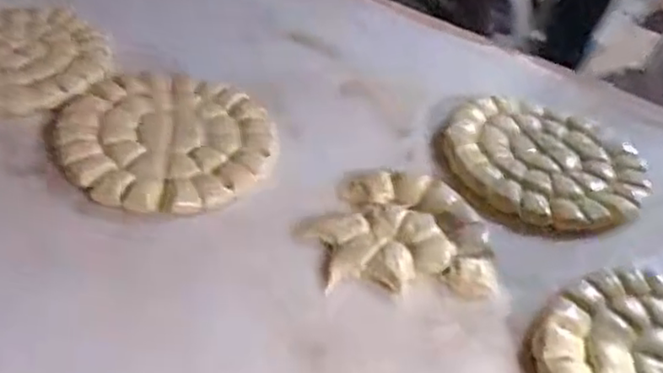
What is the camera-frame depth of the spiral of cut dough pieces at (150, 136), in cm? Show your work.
Opposite edges: (51, 138), (276, 149)
True span parallel to the image plane ≈ 30.9 cm
Span in the image = √((276 − 51)² + (149 − 138)²) = 225 px
Focal length ≈ 660 px
Distance from the camera = focal length × true span / span in the image = 660 × 30.9 / 225 = 90.6 cm
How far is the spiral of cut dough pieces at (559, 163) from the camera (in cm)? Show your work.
Opposite edges: (444, 128), (651, 192)
True span parallel to the image plane ≈ 32.1 cm
Span in the image = √((651 − 444)² + (192 − 128)²) = 217 px
Distance from the camera = focal length × true span / span in the image = 660 × 32.1 / 217 = 97.6 cm
